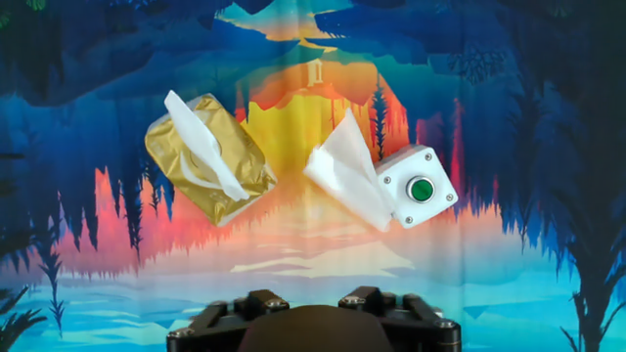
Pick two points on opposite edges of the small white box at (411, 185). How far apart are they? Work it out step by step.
True size ~ 6.8 cm
Endpoints: (388, 197), (443, 169)
Size in pixels = sqrt((443 - 388)**2 + (197 - 169)**2) = 62 px
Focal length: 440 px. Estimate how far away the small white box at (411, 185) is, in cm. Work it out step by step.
Distance = focal length * true size / size in pixels = 440 * 6.8 / 62 = 48.3 cm
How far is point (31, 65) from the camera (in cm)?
50.7
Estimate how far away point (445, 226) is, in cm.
57.4
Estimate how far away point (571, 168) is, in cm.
57.5
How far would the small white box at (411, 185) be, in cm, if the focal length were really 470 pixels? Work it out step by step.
Distance = focal length * true size / size in pixels = 470 * 6.8 / 62 = 51.5 cm
